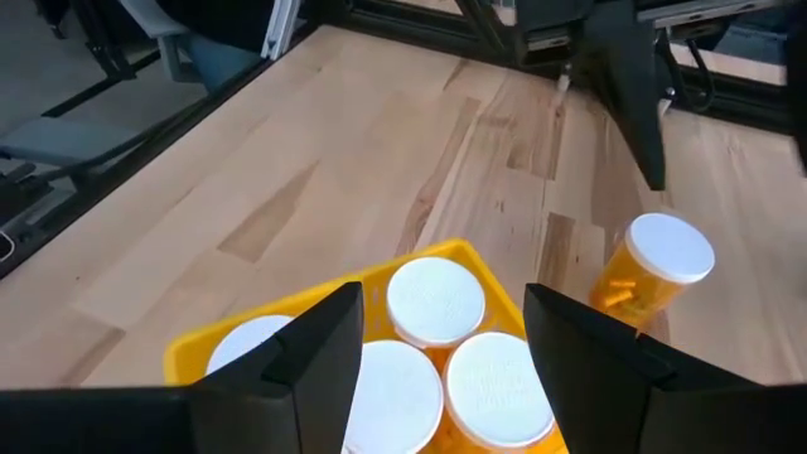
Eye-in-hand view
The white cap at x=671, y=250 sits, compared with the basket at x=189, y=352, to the right in the photo.
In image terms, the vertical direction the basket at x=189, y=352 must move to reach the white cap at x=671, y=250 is up.
